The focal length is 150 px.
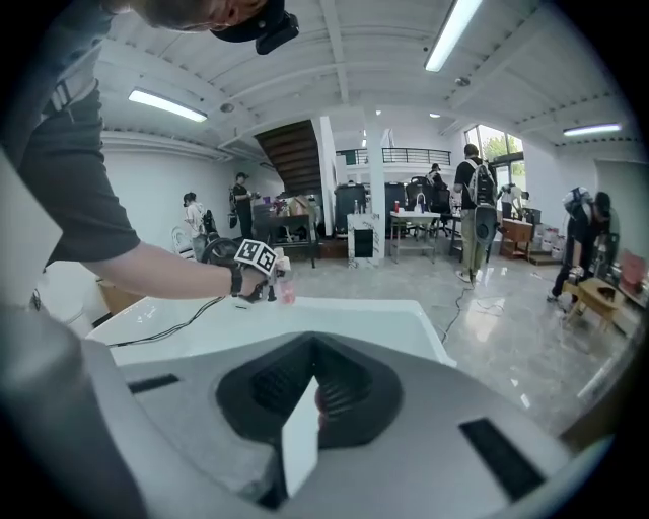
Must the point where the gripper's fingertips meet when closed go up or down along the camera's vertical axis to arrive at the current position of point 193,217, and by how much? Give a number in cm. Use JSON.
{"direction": "up", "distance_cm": 74.7}

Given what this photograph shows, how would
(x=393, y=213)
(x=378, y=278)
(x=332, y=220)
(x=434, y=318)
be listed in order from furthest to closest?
1. (x=332, y=220)
2. (x=393, y=213)
3. (x=378, y=278)
4. (x=434, y=318)

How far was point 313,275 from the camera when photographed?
7.285 feet

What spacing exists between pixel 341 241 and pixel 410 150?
7201mm

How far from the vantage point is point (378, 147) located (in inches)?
80.65

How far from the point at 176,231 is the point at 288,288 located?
3.202m

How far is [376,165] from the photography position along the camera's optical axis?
2.143 m

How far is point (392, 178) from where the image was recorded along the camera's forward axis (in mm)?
7148

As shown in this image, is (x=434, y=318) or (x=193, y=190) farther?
(x=193, y=190)

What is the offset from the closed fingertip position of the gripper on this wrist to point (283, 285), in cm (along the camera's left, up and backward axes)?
(11.0, -3.5, -39.5)

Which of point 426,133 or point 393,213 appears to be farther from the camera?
point 426,133

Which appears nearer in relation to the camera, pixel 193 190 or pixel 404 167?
pixel 193 190

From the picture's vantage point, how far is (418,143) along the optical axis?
5662mm

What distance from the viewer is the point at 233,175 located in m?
3.734

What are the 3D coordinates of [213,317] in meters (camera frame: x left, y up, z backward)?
(0.530, -0.297, -0.660)

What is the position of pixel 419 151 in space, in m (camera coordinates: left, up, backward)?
(-4.989, 5.328, -5.878)

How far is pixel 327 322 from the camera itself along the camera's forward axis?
53.6 centimetres

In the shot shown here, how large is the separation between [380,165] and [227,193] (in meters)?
3.762

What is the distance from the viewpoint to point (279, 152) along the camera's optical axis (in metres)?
3.117

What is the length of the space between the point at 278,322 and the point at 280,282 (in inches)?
8.24

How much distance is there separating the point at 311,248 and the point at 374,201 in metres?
1.277

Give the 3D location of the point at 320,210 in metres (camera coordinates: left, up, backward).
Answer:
(-0.051, 1.053, -3.230)

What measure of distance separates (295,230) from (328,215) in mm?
688

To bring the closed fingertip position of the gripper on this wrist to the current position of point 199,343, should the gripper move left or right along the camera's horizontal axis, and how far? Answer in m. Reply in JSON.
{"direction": "left", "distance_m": 0.678}

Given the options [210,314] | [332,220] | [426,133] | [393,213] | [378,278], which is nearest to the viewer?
[210,314]

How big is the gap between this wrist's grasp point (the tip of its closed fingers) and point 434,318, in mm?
1507

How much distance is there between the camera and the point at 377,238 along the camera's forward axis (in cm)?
211.2
